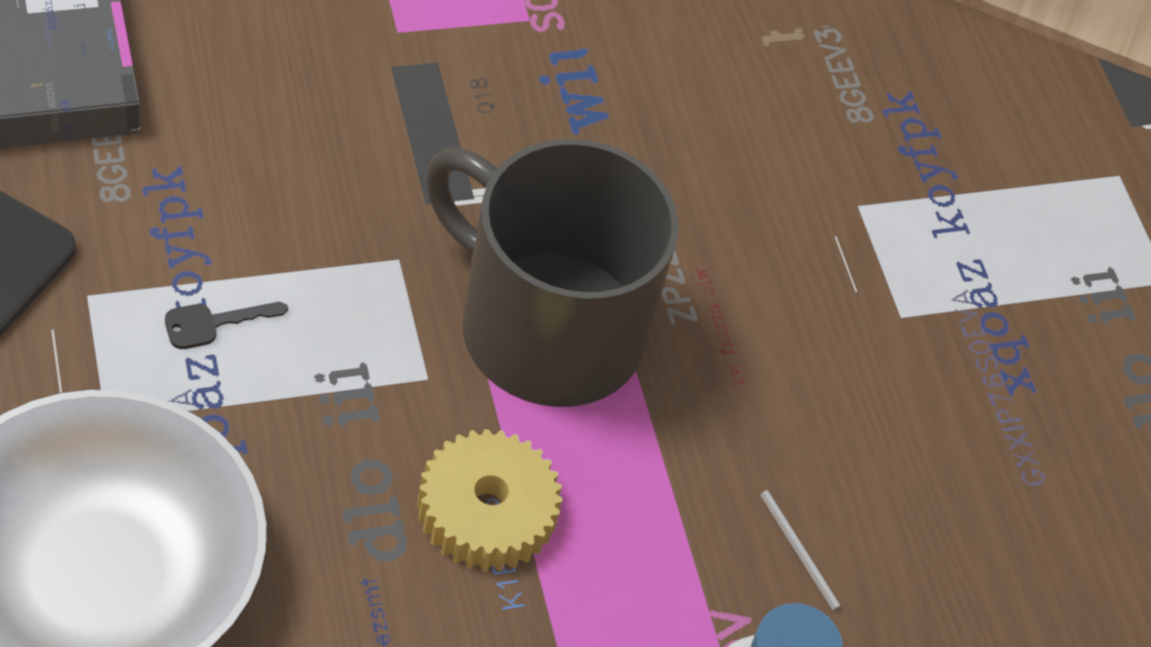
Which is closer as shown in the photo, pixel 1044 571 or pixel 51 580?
pixel 51 580

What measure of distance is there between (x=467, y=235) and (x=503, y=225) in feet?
0.068

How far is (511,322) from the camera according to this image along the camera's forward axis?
91.2 cm

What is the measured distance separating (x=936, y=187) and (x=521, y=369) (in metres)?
0.246

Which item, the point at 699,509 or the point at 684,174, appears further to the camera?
the point at 684,174

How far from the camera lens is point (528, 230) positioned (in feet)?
3.192

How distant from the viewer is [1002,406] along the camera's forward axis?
3.231 ft

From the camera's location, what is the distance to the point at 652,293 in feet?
2.976

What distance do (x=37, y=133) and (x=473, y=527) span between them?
28.0 centimetres

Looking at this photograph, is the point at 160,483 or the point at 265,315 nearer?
the point at 160,483

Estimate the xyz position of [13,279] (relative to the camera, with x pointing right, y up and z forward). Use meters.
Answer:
(-0.243, 0.019, 0.940)

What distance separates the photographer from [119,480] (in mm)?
894

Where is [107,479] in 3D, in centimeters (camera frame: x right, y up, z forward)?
(-19.2, -6.4, 89.4)

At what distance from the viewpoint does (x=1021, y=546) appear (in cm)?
94.4

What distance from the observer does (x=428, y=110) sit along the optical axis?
1036 mm

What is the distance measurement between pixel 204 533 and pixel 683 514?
0.202m

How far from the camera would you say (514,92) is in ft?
3.444
